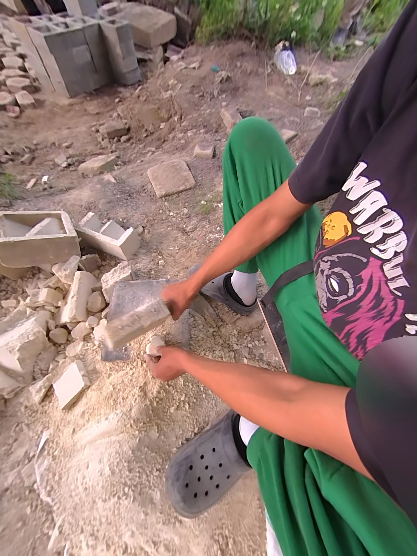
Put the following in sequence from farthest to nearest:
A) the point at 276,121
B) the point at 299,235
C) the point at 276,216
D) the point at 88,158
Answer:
the point at 88,158, the point at 276,121, the point at 299,235, the point at 276,216

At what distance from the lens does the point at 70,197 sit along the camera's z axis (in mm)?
870

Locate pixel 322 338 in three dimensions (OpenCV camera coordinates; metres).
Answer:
(0.188, 0.100, 0.300)

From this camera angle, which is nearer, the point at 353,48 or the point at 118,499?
the point at 118,499

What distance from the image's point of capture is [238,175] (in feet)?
1.295

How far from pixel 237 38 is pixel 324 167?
2255 millimetres

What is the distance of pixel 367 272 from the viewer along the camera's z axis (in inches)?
9.06

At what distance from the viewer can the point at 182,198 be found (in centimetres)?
87.6

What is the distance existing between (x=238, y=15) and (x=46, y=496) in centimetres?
294.3

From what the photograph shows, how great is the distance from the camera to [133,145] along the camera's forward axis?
141.1 cm

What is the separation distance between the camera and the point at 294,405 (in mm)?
203

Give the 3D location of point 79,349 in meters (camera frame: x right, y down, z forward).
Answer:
(-0.389, 0.216, 0.549)

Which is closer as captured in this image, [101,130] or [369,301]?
[369,301]

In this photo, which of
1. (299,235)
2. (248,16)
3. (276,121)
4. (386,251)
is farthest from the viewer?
(248,16)

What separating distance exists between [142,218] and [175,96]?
1147 mm

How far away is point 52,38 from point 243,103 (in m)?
1.541

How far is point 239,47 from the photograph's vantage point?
1516 millimetres

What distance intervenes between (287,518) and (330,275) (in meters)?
0.294

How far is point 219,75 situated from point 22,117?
1.611 metres

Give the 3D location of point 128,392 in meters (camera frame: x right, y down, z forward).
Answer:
(-0.198, 0.280, 0.448)

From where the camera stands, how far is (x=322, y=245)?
285 millimetres

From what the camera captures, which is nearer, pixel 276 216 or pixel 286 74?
pixel 276 216

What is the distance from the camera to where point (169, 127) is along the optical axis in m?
1.297
